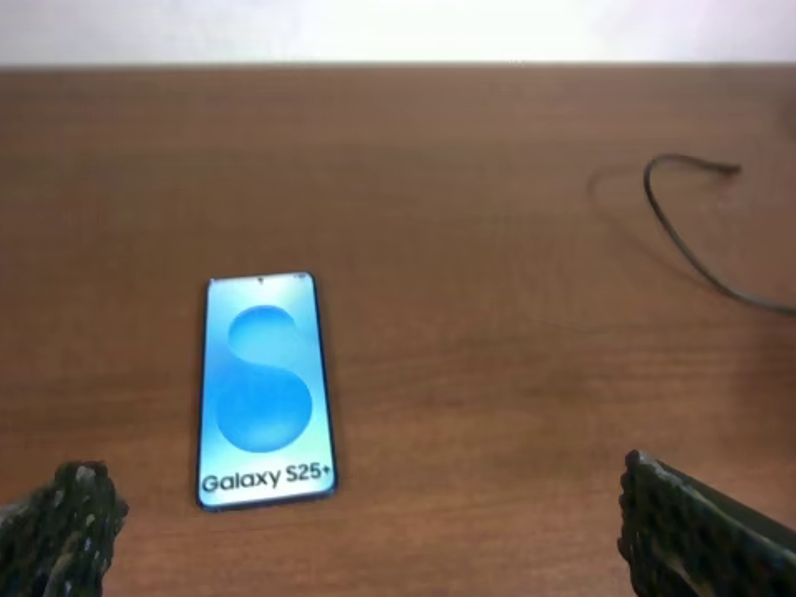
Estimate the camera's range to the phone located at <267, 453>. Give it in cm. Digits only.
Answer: 29
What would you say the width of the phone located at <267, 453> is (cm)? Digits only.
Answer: 7
